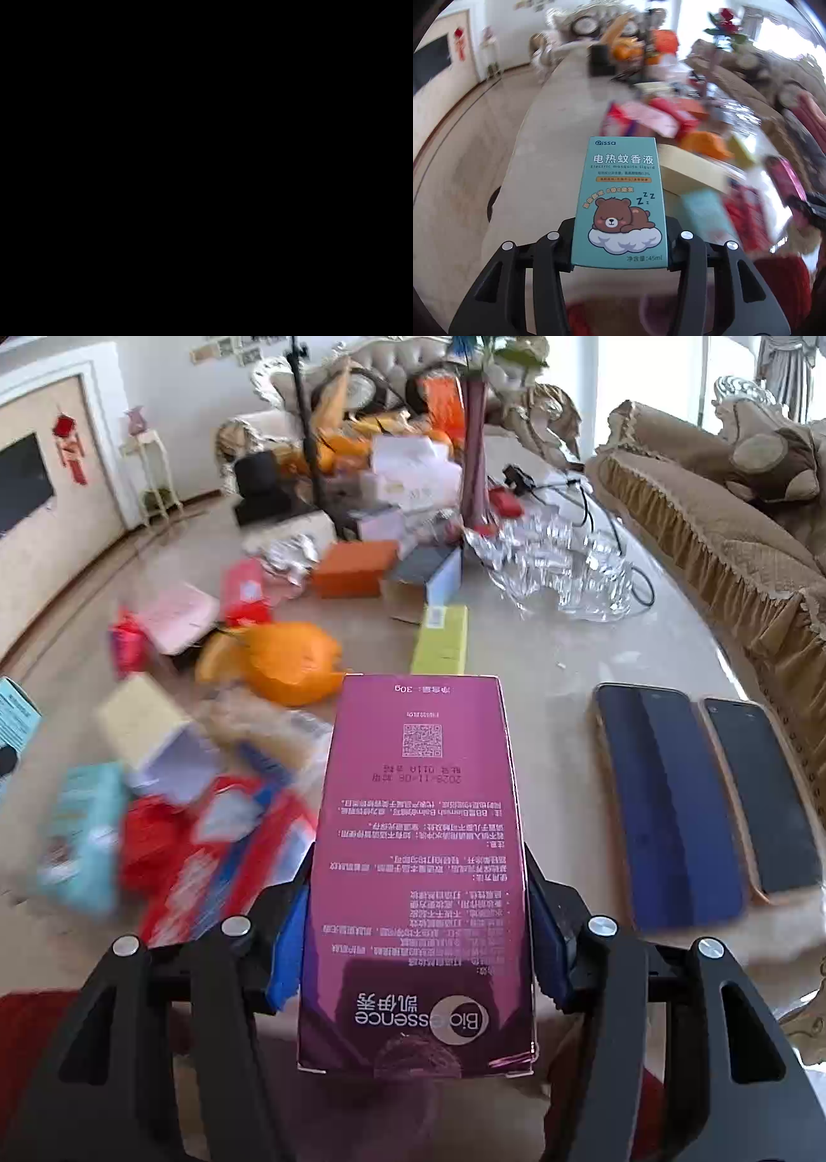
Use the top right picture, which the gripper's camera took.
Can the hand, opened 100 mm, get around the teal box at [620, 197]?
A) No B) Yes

B) Yes

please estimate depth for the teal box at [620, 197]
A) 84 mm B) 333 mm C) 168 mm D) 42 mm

A) 84 mm

